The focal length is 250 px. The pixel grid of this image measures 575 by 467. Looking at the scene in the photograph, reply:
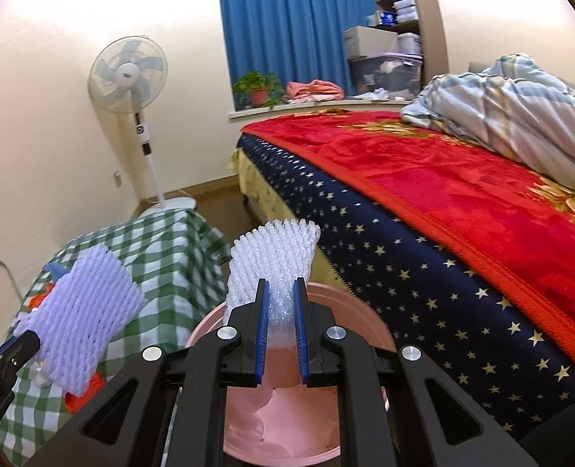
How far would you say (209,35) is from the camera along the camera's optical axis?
3.632 feet

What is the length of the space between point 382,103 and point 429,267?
78.23 inches

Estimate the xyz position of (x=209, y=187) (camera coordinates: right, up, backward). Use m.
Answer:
(-0.537, 0.314, -1.599)

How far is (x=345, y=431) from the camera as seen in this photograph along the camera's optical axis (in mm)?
43

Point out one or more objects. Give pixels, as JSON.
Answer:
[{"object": "white foam net", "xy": [271, 261]}, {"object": "pink bin", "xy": [281, 436]}]

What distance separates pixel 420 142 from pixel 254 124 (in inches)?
30.68

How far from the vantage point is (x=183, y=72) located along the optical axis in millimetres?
1176

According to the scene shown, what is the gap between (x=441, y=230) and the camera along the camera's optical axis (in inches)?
7.55

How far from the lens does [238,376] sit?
6.4 centimetres

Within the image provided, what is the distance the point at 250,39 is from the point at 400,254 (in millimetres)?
2312

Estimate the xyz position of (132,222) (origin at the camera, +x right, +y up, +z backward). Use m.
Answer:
(-0.402, 0.026, -0.546)

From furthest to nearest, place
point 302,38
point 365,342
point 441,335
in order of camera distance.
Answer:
point 302,38
point 441,335
point 365,342

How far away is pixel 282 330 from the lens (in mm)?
120

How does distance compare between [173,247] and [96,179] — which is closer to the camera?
[173,247]

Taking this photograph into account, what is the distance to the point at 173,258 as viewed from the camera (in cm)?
40.5

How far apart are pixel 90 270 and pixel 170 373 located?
181 millimetres

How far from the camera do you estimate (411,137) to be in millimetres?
488

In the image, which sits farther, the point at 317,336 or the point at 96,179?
the point at 96,179
